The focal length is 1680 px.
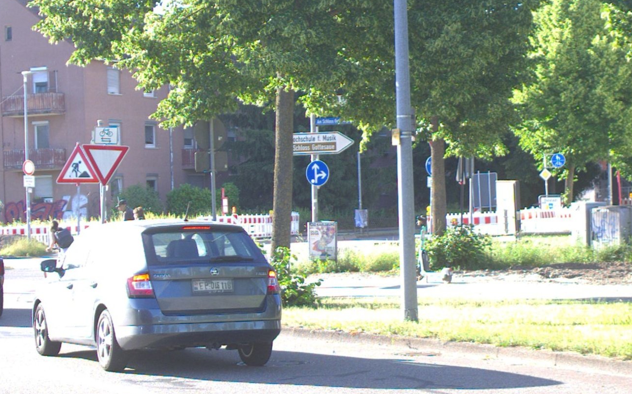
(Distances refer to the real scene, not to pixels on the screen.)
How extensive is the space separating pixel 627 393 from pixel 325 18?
10.1 meters

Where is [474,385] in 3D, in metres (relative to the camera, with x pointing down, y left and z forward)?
(1.55, -1.31, 13.85)

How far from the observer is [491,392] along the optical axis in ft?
43.4

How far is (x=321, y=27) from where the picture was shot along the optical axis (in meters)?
21.5

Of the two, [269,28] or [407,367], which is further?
[269,28]

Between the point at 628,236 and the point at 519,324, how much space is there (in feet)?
60.0

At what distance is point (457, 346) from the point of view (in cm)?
1756

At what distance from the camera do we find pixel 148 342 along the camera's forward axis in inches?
602

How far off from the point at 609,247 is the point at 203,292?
22.3m

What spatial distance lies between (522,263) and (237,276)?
20.4 meters

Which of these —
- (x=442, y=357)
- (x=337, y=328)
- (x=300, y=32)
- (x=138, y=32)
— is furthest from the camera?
(x=138, y=32)

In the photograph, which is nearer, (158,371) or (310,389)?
(310,389)

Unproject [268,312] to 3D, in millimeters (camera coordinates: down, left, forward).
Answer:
(1060, 432, 15383)

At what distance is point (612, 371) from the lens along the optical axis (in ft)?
49.1

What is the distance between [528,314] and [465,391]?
6.85 m

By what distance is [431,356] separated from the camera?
55.0 feet

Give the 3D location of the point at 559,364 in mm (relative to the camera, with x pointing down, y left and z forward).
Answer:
(1573, -2294, 15818)

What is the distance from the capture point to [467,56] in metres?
22.4

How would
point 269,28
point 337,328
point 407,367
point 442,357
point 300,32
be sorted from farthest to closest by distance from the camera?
1. point 269,28
2. point 300,32
3. point 337,328
4. point 442,357
5. point 407,367

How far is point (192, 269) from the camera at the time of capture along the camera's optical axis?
597 inches

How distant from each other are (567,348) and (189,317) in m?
3.74

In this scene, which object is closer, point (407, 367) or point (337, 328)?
point (407, 367)

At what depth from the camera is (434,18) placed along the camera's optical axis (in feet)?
74.9
